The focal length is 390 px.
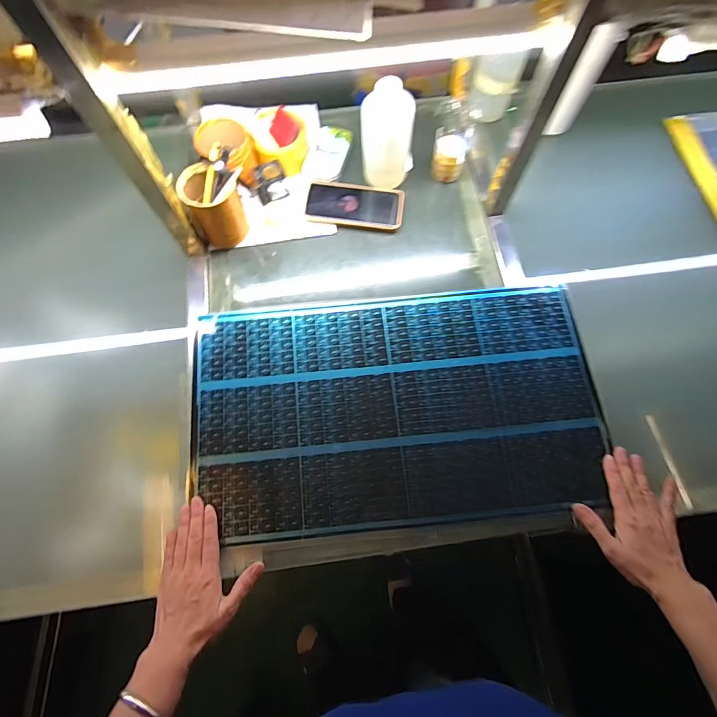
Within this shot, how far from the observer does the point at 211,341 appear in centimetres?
60.4

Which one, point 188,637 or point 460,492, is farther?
point 460,492

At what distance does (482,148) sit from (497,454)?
1.868 ft

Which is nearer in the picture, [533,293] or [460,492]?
[460,492]

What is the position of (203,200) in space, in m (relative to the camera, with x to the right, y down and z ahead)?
(-0.241, -0.245, 0.609)

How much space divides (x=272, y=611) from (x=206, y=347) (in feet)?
3.182

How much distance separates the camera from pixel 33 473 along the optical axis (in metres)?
0.631

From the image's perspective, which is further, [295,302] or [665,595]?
[295,302]

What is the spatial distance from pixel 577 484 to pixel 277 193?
669mm

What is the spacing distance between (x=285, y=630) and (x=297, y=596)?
91mm

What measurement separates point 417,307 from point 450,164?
0.874 ft

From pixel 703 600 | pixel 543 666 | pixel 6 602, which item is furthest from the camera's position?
pixel 543 666

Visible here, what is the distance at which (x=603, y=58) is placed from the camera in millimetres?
628

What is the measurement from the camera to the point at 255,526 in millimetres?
523

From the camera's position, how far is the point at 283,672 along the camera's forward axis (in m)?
1.107

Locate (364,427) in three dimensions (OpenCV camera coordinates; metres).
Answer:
(0.009, 0.099, 0.562)

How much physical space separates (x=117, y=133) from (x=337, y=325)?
35.3 centimetres

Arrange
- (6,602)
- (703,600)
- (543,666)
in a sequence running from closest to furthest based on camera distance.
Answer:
(703,600) < (6,602) < (543,666)

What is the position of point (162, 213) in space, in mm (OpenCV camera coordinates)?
(-272, -201, 546)

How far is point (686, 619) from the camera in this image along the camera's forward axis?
415 mm

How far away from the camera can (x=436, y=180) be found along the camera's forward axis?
0.700 meters

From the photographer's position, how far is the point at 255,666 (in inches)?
42.49

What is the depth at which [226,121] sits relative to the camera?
0.622 m
